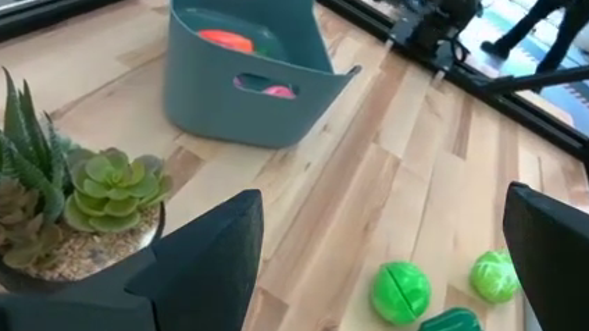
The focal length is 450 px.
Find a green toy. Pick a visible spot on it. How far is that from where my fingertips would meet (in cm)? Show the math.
Where the fingertips would meet: at (380, 207), depth: about 11.0 cm
Green toy: at (400, 285), depth: about 36.8 cm
Ahead = object depth - fingertip depth = 36.8 - 11.0 = 25.8 cm
Right of the fingertips: about 4.0 cm
Down from the fingertips: about 10.9 cm
Distance = sqrt(ahead^2 + right^2 + down^2) = sqrt(25.8^2 + 4.0^2 + 10.9^2) = 28.3 cm
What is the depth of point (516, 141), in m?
0.76
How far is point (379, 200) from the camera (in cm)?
49.9
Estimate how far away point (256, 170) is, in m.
0.45
